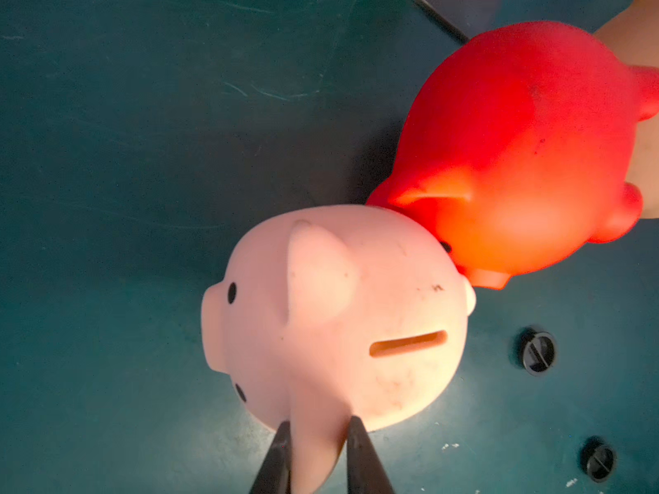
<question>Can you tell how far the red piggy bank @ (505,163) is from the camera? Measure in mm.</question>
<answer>113 mm</answer>
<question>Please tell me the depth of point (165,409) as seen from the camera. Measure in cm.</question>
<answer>16.7 cm</answer>
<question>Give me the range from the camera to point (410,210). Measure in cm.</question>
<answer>13.3 cm</answer>
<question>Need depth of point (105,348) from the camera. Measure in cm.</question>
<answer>15.8 cm</answer>
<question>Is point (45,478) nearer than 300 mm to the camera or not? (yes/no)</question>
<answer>Yes</answer>
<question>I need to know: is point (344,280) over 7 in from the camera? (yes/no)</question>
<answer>No</answer>
